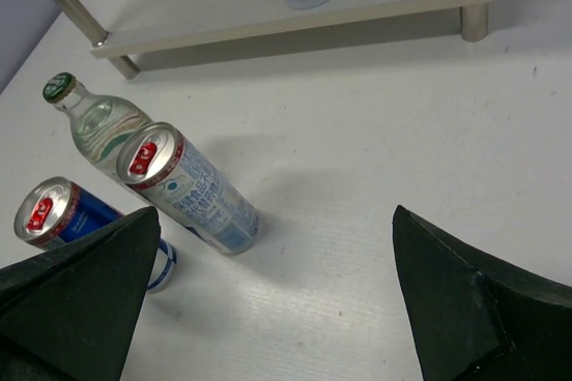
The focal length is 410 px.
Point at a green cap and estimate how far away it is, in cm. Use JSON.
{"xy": [64, 82], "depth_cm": 30.6}
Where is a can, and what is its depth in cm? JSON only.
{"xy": [159, 163], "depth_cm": 27.2}
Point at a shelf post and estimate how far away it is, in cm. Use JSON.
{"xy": [70, 10], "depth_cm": 50.6}
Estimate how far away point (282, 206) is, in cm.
37.9
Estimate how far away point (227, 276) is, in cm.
36.0
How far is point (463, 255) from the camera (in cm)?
9.8
